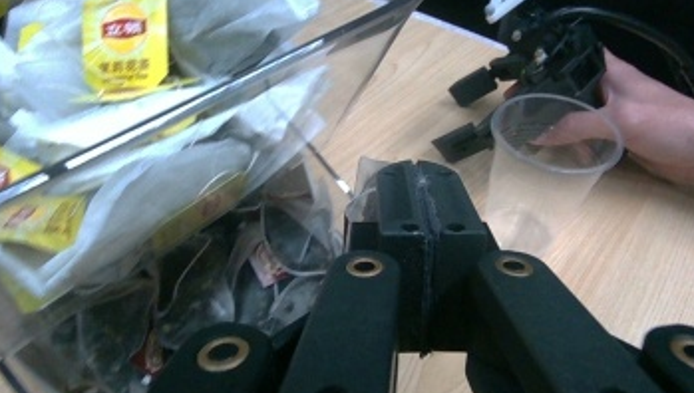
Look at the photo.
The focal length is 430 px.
Using depth, how far is the spot at <52, 84> from the spot at <450, 88> in millimetres?
327 mm
The spot at <450, 88> is how far from the camera in millimetres?
398 mm
How far from the camera would you say the spot at <410, 304> is in millimetres?
83 mm
how far the spot at <114, 38> from the spot at <667, 183>
Measure in millimetres.
379 mm
Of the two, the spot at <667, 183> and the spot at <82, 274>, which is closest to the camera?
the spot at <82, 274>
Distance between the spot at <410, 304> and the spot at <82, 274> please
Measure in millimetres.
80 mm
What depth would a depth sensor at the camera report for the spot at <54, 245> in millimetres?
101 mm
How far from the camera would you say the spot at <114, 38> is in millimetres?
142 mm
